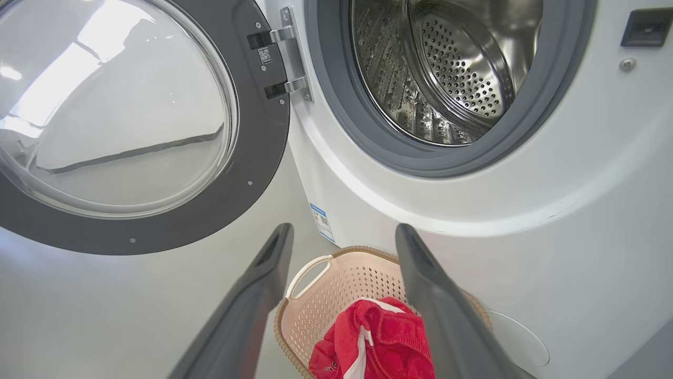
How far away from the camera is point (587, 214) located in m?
0.20

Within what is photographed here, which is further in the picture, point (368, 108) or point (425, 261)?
point (368, 108)

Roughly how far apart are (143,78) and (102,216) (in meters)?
0.21

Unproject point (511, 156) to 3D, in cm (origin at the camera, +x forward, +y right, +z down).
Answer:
(23.9, 16.3, -3.1)

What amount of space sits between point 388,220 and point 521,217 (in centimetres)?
18.7

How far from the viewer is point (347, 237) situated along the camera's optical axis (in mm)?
553

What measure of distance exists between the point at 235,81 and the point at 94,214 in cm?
28.1

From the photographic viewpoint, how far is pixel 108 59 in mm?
290

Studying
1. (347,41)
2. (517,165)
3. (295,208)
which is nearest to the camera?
(517,165)

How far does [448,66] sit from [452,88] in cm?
4.5

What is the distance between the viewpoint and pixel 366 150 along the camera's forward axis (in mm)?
386

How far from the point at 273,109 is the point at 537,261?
1.285 ft

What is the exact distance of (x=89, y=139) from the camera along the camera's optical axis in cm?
31.6

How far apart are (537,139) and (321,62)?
0.28m

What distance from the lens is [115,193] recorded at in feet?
1.19

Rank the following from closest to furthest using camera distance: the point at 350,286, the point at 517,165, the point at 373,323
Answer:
the point at 517,165, the point at 373,323, the point at 350,286

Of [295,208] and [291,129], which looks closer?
[291,129]

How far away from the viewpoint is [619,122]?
16.9 cm

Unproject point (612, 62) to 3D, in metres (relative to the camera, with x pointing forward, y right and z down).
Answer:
(0.158, 0.179, -0.083)

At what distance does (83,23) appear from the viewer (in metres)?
0.27

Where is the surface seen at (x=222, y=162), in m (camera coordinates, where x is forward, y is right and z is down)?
(0.408, -0.185, -0.043)

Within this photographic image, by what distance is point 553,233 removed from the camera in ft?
0.74
